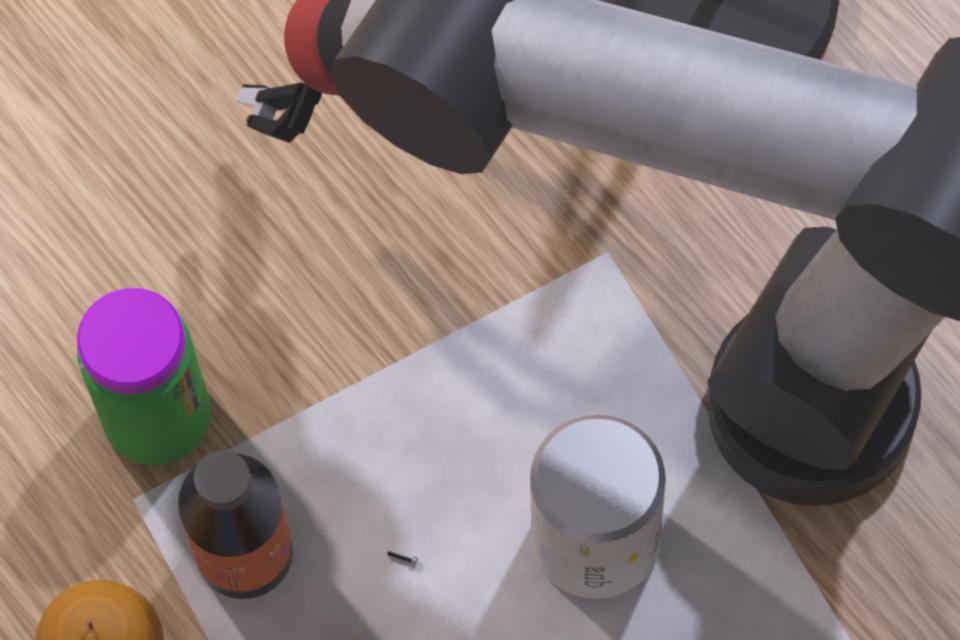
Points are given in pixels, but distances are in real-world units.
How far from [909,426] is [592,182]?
0.822 ft

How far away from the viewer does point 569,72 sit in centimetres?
149.4

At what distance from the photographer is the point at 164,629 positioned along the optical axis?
177.4cm

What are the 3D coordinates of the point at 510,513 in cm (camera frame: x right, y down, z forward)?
(1.8, 11.2, 179.5)

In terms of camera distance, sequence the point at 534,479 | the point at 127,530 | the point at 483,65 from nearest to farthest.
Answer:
1. the point at 483,65
2. the point at 534,479
3. the point at 127,530

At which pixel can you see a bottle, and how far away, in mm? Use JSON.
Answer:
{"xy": [236, 525], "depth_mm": 1686}

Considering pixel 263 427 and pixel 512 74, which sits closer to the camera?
pixel 512 74

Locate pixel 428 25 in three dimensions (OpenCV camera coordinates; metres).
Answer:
(-0.025, -0.143, 1.505)

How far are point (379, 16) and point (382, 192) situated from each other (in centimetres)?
36.4

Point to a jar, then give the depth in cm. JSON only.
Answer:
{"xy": [143, 376], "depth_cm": 169.7}

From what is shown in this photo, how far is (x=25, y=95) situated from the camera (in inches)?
75.10

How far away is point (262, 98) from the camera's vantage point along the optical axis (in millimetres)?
1736

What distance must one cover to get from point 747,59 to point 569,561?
362 mm

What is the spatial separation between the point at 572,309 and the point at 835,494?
195 millimetres

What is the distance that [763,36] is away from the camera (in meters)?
1.891

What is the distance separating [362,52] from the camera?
150.8 cm

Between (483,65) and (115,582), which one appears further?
(115,582)

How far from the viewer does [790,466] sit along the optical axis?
1765mm

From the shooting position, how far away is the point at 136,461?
5.922 feet
